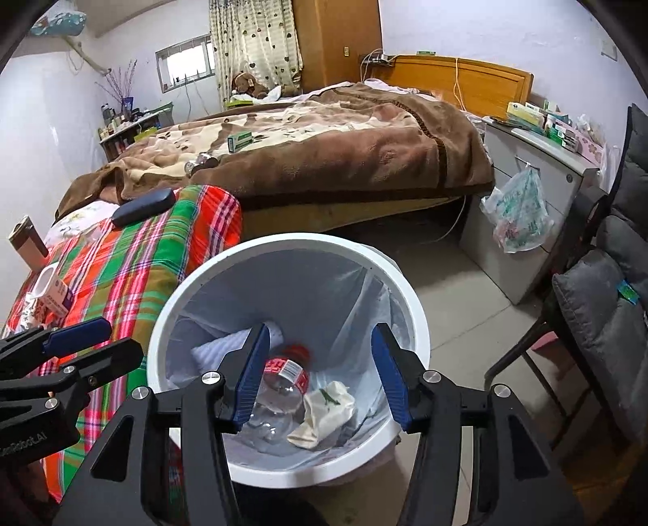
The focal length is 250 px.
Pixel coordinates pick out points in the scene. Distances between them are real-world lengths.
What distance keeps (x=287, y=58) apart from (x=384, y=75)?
3.678 feet

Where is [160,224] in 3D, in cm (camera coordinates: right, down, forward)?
(-24.5, -6.9, 33.2)

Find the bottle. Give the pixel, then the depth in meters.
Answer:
(284, 380), 0.234 meters

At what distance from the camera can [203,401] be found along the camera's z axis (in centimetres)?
6.2

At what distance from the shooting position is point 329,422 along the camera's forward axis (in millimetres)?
220

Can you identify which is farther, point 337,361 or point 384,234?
point 384,234

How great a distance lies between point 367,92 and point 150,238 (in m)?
1.505

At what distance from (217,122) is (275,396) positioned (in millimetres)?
1544

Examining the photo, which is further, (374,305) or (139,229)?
(139,229)

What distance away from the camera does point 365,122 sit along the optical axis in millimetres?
865

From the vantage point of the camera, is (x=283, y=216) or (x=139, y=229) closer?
(x=139, y=229)

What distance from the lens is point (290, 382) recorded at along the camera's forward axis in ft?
0.766

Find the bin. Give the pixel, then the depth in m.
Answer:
(409,308), 0.188 m

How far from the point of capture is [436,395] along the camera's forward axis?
6.5cm

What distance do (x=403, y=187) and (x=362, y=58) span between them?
1.666 meters

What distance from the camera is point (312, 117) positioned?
3.326 feet

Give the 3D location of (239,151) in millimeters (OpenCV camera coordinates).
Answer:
(-260, -390, 740)

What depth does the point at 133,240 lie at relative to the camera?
0.312m

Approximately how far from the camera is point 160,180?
642 millimetres
